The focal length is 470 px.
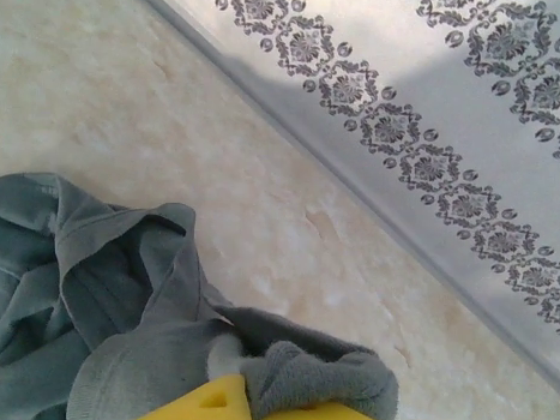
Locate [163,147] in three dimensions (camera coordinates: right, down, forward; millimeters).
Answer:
(-103, -55, 415)

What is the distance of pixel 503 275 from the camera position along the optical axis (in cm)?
55.1

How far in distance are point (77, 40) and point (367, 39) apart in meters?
0.259

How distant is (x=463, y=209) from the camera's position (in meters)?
0.515

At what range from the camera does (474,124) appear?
1.476 ft

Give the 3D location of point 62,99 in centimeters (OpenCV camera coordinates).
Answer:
(-17.8, -9.1, 38.1)

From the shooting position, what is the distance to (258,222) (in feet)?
1.439

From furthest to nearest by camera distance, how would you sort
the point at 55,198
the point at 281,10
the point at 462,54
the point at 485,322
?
1. the point at 485,322
2. the point at 281,10
3. the point at 462,54
4. the point at 55,198

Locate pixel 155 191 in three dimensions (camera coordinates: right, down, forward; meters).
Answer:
(-0.105, -0.015, 0.392)

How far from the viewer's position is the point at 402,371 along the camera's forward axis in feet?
1.505

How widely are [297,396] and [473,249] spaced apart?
51.4 centimetres

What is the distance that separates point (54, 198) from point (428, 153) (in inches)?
13.99

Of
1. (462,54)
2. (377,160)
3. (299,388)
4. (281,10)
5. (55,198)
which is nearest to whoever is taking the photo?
(299,388)

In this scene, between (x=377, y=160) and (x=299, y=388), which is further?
(x=377, y=160)

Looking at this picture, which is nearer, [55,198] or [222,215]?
[55,198]

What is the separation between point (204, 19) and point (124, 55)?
4.05 inches

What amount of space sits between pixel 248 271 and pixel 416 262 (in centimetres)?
22.3

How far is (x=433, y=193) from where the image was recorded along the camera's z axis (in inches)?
20.41

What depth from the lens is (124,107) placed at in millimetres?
411

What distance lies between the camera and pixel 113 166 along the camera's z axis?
38.0 cm

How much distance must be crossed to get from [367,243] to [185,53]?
10.67 inches

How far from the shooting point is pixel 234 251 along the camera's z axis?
1.348ft

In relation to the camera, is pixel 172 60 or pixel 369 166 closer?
pixel 172 60
